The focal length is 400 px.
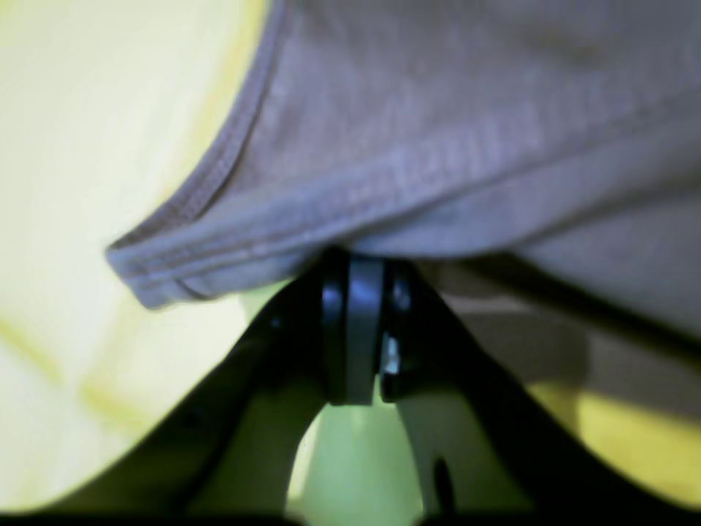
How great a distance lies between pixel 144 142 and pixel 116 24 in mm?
59

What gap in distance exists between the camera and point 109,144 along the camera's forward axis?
0.17 metres

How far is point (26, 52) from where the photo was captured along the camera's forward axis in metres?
0.18

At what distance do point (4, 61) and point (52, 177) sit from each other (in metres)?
0.06

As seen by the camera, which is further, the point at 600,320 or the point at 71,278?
the point at 71,278

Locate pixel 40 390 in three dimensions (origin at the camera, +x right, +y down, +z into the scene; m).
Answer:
(-0.119, 0.049, 0.153)

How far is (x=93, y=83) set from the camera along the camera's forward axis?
173 millimetres

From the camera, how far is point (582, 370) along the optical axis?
0.12 m

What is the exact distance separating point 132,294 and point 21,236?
65mm

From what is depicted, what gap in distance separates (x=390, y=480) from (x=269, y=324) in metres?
0.07

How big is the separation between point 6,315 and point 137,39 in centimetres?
12.8

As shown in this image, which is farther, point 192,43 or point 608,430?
point 192,43

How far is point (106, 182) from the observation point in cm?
16.4

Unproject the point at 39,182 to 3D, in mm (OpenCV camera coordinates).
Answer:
(-133, -34, 171)

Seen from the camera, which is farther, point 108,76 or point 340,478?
point 108,76

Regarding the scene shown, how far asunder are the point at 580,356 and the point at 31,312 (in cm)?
20.3

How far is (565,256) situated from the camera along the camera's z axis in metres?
0.11

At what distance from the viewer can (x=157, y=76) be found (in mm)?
168

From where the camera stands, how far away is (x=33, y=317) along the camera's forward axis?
0.528 ft

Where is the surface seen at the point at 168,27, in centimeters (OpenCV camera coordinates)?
(-7.8, -10.1, 17.1)

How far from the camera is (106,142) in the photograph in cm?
16.9
